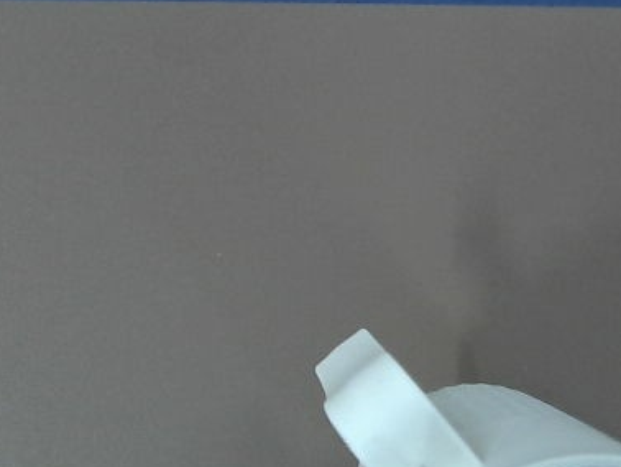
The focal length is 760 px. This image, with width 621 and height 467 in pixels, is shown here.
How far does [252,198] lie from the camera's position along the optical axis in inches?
10.74

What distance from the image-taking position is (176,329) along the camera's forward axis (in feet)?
0.915

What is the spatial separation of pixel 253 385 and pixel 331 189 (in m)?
0.077

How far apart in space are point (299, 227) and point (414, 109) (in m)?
0.058

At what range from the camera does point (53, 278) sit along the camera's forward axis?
27.9cm

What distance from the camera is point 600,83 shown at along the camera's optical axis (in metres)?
0.263

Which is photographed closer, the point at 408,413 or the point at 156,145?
the point at 408,413

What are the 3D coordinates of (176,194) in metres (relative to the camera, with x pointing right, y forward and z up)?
(-0.048, 0.274, 0.014)

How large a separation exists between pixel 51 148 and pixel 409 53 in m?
0.131

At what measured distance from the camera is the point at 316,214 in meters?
0.272

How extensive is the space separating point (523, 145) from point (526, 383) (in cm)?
8.6

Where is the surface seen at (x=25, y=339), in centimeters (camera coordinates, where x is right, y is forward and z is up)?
(-10.4, 28.2, -3.9)

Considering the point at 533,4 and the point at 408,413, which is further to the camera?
the point at 533,4

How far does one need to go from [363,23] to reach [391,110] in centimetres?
3.2

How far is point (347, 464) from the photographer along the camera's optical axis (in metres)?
0.281

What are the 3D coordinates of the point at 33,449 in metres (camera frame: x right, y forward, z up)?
(-0.102, 0.286, -0.080)

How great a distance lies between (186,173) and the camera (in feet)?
0.896

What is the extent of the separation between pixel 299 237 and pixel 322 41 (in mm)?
69

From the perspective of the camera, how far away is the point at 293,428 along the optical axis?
281 millimetres

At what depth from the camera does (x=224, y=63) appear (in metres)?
0.269

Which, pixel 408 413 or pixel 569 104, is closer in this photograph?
pixel 408 413
